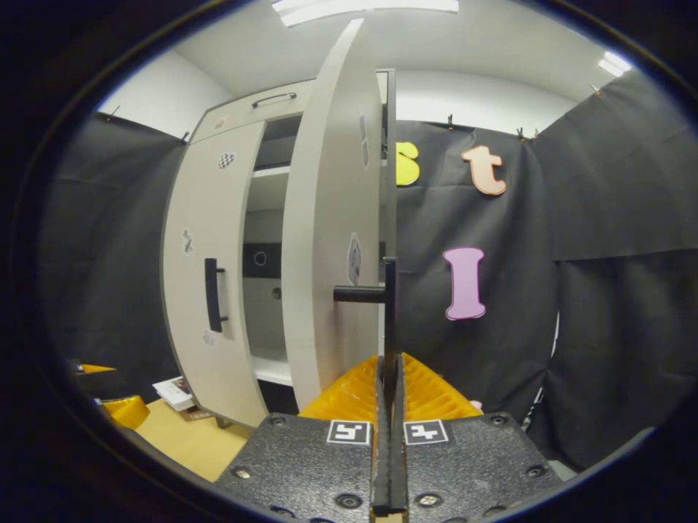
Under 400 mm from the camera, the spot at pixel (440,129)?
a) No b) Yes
a
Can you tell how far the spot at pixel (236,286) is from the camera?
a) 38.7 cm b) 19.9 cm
a
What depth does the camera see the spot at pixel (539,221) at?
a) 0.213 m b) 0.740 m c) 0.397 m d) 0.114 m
b
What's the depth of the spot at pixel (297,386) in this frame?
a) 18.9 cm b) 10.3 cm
b
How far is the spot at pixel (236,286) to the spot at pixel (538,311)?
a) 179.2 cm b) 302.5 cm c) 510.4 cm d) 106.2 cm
d
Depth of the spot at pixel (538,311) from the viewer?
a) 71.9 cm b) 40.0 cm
a
